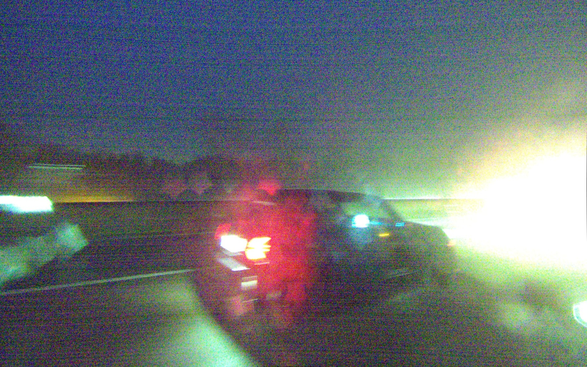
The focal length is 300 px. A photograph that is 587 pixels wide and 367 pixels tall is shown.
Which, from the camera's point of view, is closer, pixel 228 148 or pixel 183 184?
pixel 183 184

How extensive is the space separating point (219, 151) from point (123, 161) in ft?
66.6

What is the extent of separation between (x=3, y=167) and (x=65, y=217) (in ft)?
110

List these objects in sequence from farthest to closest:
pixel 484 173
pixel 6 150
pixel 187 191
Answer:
pixel 6 150
pixel 484 173
pixel 187 191

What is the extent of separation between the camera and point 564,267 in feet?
19.0

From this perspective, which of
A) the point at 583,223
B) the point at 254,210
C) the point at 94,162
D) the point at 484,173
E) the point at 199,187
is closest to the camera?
the point at 199,187

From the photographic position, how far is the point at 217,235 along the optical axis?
297 cm

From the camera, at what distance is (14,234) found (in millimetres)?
7544

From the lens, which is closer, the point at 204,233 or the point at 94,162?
the point at 204,233

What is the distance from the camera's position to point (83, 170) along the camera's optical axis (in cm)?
1927

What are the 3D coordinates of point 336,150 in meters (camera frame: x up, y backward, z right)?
(5.58, -49.54, 6.76)

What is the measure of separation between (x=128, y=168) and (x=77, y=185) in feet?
9.98

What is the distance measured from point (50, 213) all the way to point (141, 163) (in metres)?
13.4

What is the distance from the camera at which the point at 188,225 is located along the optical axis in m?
2.89

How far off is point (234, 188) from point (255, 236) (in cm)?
87

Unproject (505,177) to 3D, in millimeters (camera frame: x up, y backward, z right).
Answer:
(386, -14417, 10035)

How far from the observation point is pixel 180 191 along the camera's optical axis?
3.01 m

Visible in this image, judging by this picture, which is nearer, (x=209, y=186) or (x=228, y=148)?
(x=209, y=186)

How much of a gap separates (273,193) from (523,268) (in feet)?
17.3

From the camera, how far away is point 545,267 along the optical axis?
18.9ft

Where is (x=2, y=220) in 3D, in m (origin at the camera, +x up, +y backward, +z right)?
(-0.85, -7.55, -7.36)

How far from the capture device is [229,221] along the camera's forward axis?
135 inches

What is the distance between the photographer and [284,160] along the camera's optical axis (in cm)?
4539
